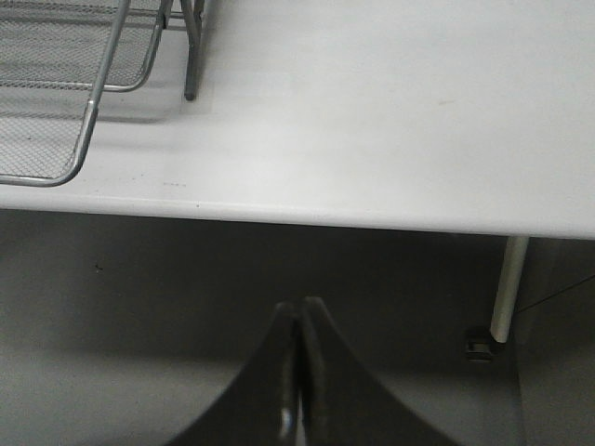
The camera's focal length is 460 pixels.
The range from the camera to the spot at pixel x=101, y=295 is 110.8 cm.
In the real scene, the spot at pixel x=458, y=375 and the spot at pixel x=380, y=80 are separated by 80.2 cm, point to point.
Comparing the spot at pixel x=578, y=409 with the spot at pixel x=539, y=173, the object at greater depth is the spot at pixel x=578, y=409.
